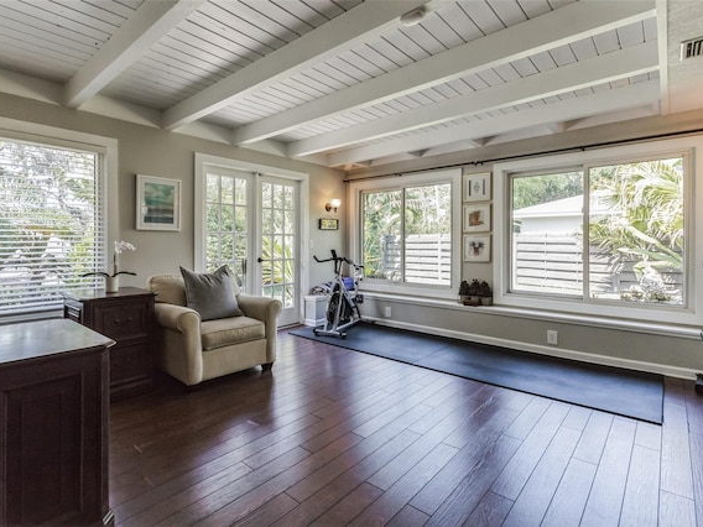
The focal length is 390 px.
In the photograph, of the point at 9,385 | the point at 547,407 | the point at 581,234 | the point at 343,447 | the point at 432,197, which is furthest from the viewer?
the point at 432,197

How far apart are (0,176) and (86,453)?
268cm

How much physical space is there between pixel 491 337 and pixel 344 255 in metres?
2.54

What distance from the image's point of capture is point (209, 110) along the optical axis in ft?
11.0

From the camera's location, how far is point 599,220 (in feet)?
13.4

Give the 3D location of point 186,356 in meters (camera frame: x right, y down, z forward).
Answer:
(-1.28, 0.72, 2.94)

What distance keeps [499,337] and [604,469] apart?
2.49 meters

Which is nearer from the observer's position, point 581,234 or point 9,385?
point 9,385

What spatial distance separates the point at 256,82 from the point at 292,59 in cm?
41

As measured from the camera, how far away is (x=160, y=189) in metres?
3.88

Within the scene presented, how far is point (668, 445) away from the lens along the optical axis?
7.63ft

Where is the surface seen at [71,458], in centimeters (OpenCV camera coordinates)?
(-104, 72, 141)

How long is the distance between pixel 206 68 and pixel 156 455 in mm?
2701

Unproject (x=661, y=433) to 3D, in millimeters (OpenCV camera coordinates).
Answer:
(1932, 1063, 2473)

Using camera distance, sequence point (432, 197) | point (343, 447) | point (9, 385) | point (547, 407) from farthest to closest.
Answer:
1. point (432, 197)
2. point (547, 407)
3. point (343, 447)
4. point (9, 385)

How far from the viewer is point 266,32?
245 cm

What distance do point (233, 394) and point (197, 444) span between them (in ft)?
2.53

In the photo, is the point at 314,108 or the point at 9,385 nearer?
the point at 9,385

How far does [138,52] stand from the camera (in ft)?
7.65

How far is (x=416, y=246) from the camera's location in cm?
548

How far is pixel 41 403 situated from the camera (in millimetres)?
1332

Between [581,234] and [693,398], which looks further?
[581,234]

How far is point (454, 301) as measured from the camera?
4991mm
